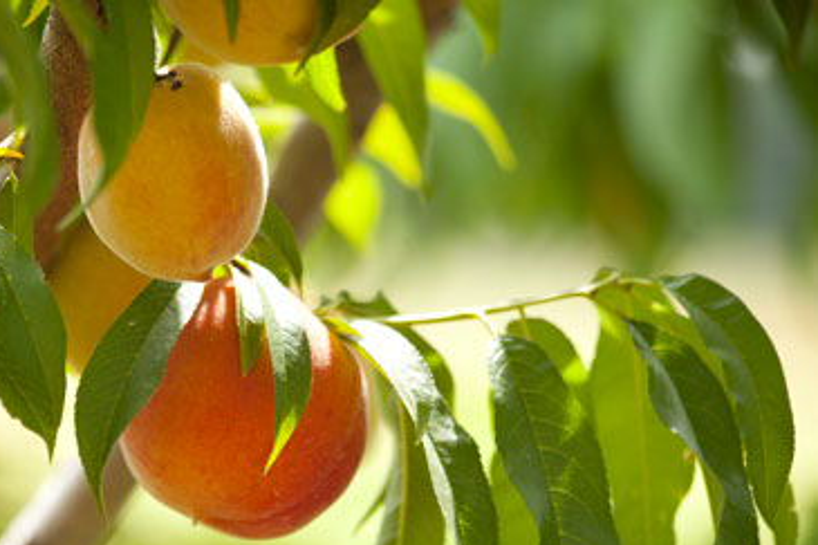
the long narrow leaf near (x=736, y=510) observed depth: 25.9 inches
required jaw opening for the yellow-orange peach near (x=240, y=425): 2.7 inches
